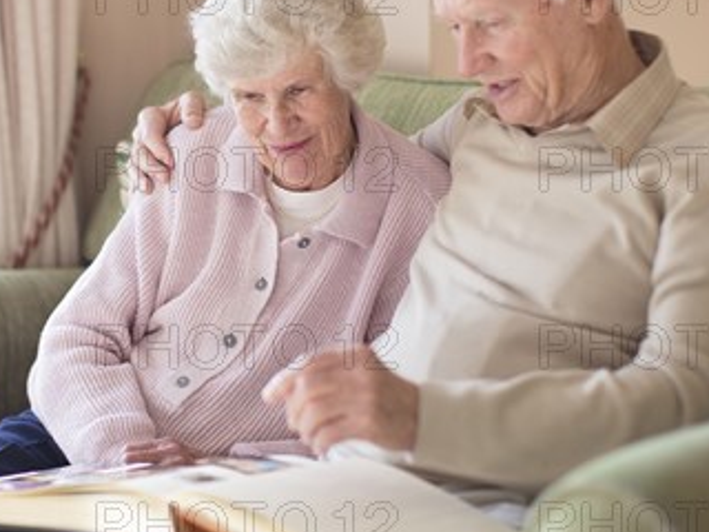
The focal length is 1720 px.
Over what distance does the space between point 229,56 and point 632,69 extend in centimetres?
54

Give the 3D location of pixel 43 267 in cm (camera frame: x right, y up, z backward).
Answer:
(-64, 0, -351)

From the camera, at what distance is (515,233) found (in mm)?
2062

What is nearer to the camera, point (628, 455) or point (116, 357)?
point (628, 455)

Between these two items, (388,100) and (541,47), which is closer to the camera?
(541,47)

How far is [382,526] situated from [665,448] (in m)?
0.31

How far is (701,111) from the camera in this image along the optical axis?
2.02 meters

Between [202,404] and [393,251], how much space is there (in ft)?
1.09

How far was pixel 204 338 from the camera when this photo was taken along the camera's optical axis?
236cm

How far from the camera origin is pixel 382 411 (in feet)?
5.70

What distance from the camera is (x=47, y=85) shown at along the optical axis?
136 inches

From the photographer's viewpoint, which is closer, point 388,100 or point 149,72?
point 388,100

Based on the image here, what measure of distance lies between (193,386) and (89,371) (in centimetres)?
14

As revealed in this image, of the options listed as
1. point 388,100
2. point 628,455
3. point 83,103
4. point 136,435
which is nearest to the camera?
point 628,455

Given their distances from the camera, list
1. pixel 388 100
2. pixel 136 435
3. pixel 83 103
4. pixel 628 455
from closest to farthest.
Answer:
pixel 628 455, pixel 136 435, pixel 388 100, pixel 83 103

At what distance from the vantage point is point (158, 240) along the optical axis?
2.42 metres

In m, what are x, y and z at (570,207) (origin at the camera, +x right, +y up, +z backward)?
(0.25, 0.07, -2.02)

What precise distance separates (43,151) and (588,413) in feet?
6.38

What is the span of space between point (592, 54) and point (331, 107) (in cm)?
42

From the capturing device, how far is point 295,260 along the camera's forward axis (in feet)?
7.71

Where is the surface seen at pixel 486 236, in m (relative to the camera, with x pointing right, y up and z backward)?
(0.16, 0.04, -2.10)

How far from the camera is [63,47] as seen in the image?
3480 millimetres

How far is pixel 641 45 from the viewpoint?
2172 millimetres
